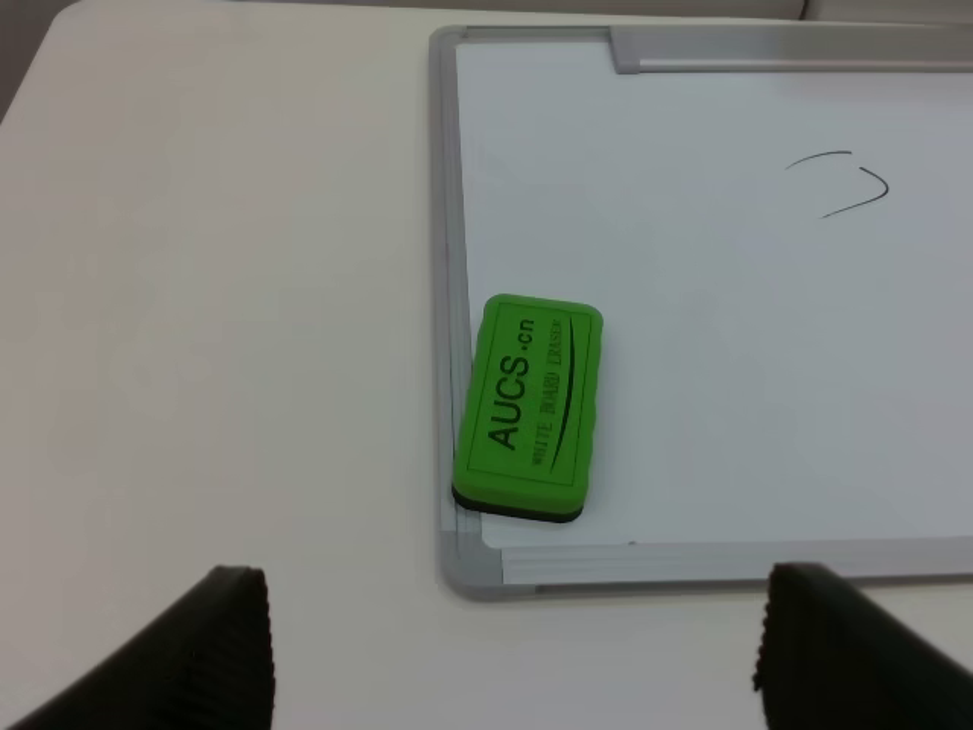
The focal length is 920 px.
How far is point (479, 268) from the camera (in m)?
0.486
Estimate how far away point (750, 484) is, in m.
0.418
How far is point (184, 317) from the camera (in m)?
0.460
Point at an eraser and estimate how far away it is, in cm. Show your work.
Location: (528, 408)
Endpoints: (468, 399), (594, 416)
Size in the image = sqrt((594 - 468)**2 + (416 - 399)**2) = 127 px
Actual size ~ 5.6 cm
Distance = focal length * actual size / size in the image = 920 * 5.6 / 127 = 40.6 cm
